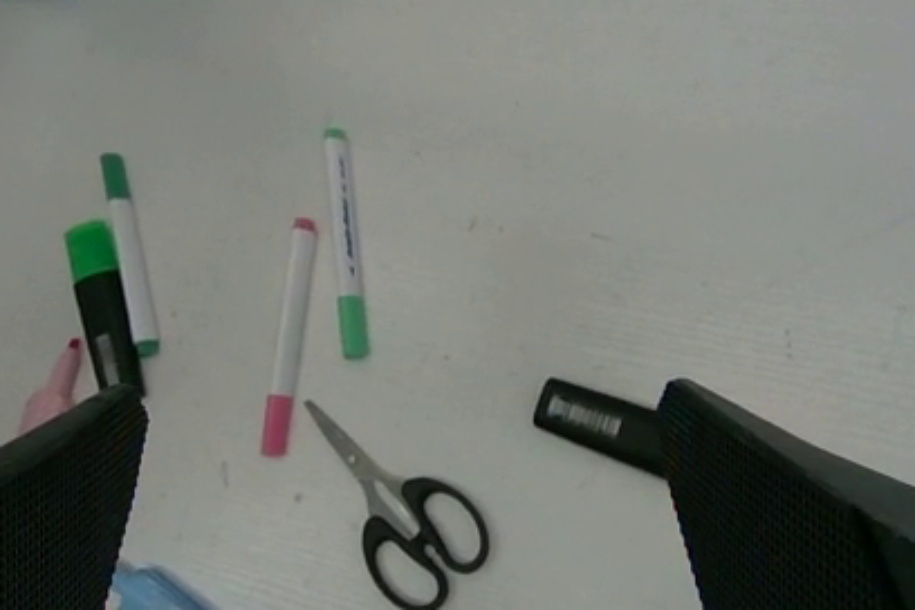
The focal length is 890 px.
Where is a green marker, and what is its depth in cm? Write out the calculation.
Pixel: (337, 149)
Edges: (337, 128), (356, 358)
Apparent size = sqrt((356 - 337)^2 + (358 - 128)^2) = 231 px
Real size ≈ 12.3 cm
Distance from the camera = focal length * real size / apparent size = 890 * 12.3 / 231 = 47.4 cm
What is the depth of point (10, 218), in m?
0.529
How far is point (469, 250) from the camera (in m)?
0.440
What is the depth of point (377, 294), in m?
0.449
